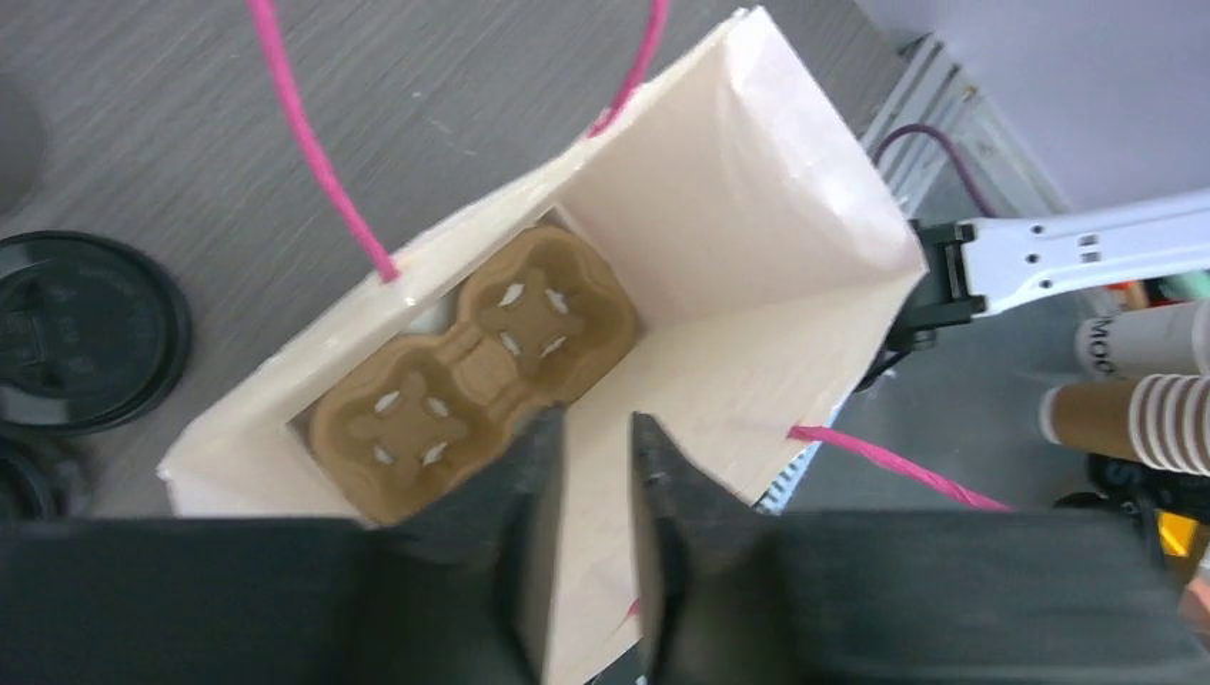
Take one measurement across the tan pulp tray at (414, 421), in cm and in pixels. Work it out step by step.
Physical size ≈ 21.5 cm
Opposite edges: (340, 486), (608, 267)
Apparent size = sqrt((608 - 340)^2 + (486 - 267)^2) = 346 px
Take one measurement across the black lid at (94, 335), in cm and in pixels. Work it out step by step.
Physical size ≈ 8.4 cm
Opposite edges: (94, 236), (94, 430)
Apparent size = 430 - 236 = 194 px
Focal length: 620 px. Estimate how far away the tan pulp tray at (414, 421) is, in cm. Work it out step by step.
Depth = focal length * physical size / apparent size = 620 * 21.5 / 346 = 38.5 cm
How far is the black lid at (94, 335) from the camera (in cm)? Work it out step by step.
Depth = focal length * physical size / apparent size = 620 * 8.4 / 194 = 26.8 cm
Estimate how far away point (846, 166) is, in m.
0.22
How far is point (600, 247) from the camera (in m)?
0.43
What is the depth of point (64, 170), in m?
0.34
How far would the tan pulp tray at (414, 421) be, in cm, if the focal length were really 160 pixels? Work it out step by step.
Depth = focal length * physical size / apparent size = 160 * 21.5 / 346 = 9.9 cm
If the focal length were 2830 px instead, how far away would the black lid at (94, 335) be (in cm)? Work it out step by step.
Depth = focal length * physical size / apparent size = 2830 * 8.4 / 194 = 122.5 cm
